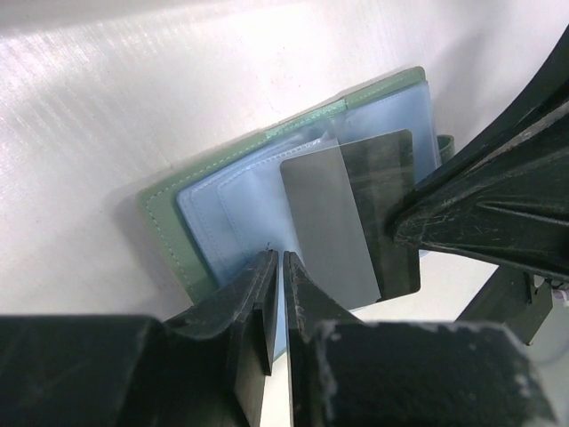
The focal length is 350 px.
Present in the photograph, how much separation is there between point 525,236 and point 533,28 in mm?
186

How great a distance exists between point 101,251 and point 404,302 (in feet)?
0.601

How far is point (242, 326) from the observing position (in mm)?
71

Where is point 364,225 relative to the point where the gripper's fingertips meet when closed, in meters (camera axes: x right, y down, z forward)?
(0.040, -0.010, 0.007)

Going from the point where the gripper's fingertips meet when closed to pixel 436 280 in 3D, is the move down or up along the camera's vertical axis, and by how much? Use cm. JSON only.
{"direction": "down", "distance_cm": 3.2}

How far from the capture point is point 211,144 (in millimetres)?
133

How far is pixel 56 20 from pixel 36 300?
0.284 ft

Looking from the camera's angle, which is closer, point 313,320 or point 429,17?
point 313,320

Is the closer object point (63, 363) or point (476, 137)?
point (63, 363)

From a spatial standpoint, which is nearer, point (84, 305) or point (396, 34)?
point (84, 305)

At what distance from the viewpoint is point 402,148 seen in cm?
15.2

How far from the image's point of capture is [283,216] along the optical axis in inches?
5.78

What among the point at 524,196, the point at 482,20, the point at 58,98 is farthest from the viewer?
the point at 482,20

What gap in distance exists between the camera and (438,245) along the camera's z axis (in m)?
0.145

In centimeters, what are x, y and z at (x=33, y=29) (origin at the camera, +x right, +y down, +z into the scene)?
(-7.2, -5.2, 9.9)

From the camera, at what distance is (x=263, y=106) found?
0.464ft

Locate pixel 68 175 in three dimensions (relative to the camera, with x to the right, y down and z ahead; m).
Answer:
(-0.069, -0.012, 0.111)

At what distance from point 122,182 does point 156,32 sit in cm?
5.1

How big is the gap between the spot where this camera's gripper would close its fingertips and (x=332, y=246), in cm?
2.7

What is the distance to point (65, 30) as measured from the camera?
10.3cm

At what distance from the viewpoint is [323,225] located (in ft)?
0.501

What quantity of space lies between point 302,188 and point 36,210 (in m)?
0.094

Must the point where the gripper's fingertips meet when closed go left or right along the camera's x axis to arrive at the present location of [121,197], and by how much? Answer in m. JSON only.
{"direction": "left", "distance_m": 0.052}

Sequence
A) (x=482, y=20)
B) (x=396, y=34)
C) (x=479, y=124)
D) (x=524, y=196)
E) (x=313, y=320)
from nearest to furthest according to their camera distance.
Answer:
(x=313, y=320), (x=524, y=196), (x=396, y=34), (x=482, y=20), (x=479, y=124)

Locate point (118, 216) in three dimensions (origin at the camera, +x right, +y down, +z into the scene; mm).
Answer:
(-58, 1, 121)

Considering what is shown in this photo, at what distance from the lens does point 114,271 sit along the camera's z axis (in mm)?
124
